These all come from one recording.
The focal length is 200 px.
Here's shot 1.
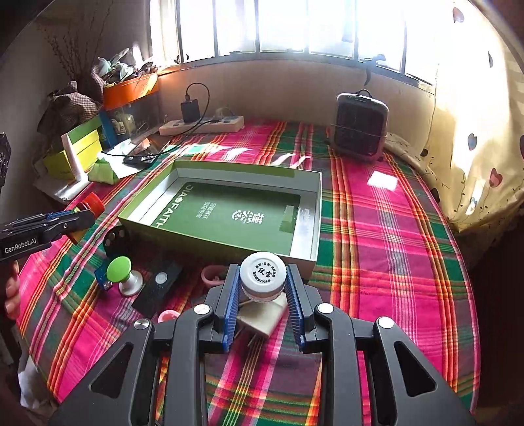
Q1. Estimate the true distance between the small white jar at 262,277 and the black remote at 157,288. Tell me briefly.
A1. ~11.5 centimeters

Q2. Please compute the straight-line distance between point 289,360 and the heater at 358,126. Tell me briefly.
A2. Estimated: 39.4 centimeters.

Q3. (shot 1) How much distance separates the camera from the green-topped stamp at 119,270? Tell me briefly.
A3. About 16.6 centimeters from the camera.

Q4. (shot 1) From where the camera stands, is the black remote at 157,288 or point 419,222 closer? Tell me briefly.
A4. The black remote at 157,288 is closest.

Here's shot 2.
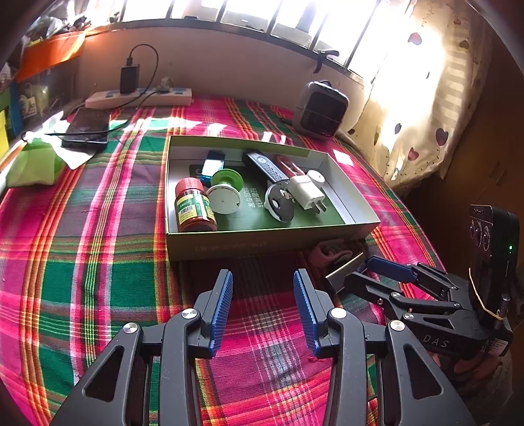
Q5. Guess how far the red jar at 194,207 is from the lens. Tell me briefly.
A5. It's about 14.9 centimeters away.

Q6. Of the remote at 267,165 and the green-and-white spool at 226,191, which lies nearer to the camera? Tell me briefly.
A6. I'd say the green-and-white spool.

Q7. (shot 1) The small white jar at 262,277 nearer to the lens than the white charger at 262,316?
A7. Yes.

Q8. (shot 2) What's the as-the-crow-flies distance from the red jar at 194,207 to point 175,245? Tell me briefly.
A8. That's roughly 3.3 centimeters.

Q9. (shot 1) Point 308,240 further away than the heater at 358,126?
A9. No.

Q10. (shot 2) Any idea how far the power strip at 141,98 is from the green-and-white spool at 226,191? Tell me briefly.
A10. 35.0 centimeters

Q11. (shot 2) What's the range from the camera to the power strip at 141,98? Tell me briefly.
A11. 31.1 centimeters from the camera.

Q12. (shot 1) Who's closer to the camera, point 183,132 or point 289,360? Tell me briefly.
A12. I'd say point 289,360.

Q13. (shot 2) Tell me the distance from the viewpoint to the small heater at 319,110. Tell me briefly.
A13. Estimated at 39.2 centimeters.

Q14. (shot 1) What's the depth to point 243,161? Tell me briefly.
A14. About 36.6 centimeters from the camera.

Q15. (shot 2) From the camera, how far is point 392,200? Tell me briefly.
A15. The depth is 38.0 centimeters.

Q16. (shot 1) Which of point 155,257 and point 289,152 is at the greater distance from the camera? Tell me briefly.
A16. My answer is point 289,152.

